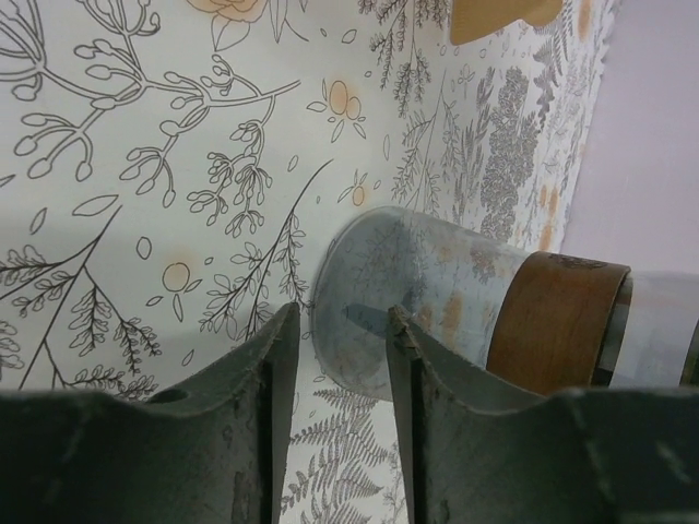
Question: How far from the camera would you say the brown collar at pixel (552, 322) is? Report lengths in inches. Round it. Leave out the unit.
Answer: 5

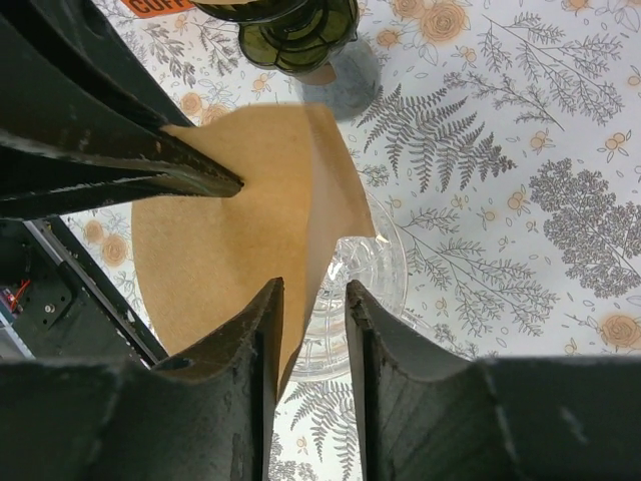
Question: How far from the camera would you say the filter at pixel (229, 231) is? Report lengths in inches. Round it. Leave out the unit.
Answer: 7

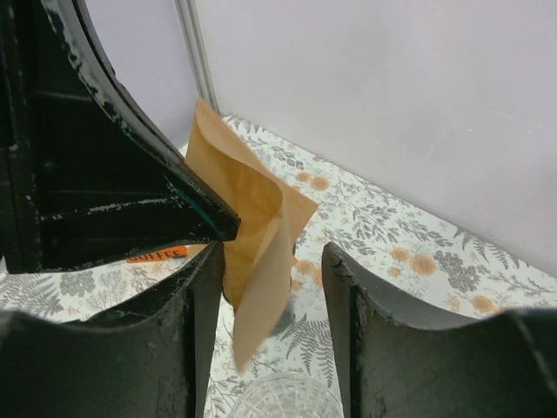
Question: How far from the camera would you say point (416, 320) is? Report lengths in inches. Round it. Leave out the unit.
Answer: 3

